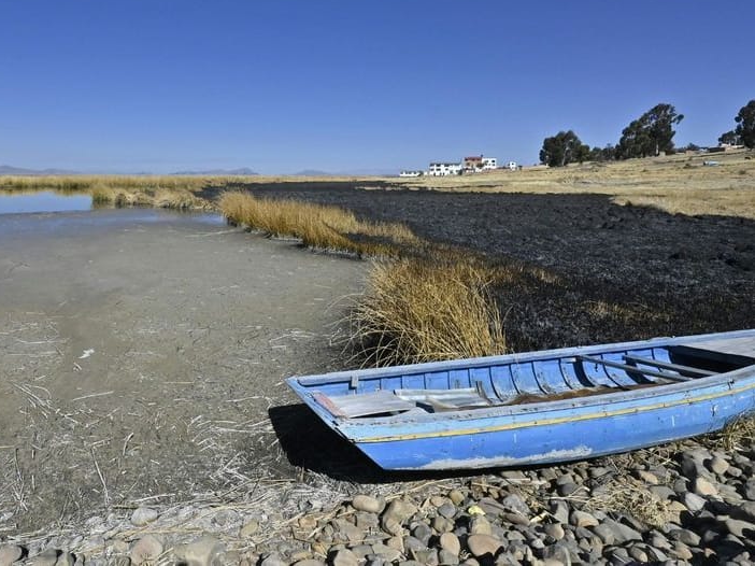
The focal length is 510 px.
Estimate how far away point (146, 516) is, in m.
3.328
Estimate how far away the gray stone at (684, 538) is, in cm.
299.4
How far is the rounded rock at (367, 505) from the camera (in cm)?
340.4
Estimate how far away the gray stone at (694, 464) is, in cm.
373.4
